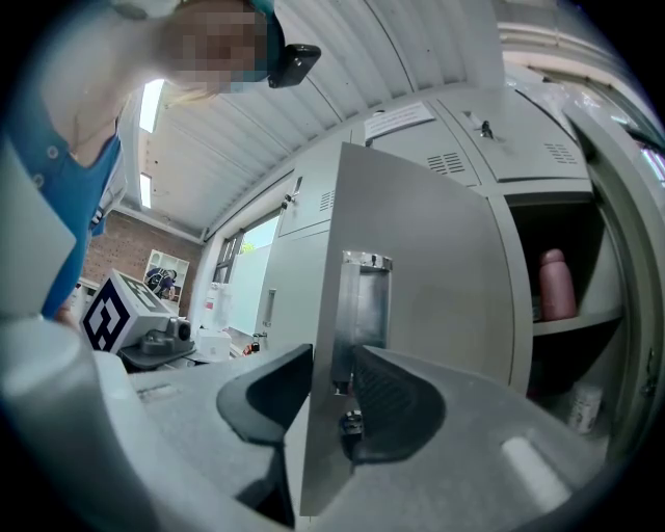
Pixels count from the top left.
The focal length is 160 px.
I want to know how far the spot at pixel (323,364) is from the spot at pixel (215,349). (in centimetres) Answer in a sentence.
That's roughly 151.1 cm.
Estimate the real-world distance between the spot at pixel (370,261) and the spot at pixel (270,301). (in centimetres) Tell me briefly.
approx 39.2 cm
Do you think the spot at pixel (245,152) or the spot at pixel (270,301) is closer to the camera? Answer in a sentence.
The nearer one is the spot at pixel (270,301).
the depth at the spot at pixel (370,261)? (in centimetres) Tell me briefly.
About 11.3 cm.
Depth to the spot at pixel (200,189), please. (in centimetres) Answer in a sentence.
It's about 217.7 cm away.
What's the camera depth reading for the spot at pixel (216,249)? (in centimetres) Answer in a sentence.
The depth is 330.6 cm.
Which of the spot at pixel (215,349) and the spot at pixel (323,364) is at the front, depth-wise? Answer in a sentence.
It looks like the spot at pixel (323,364) is nearer.
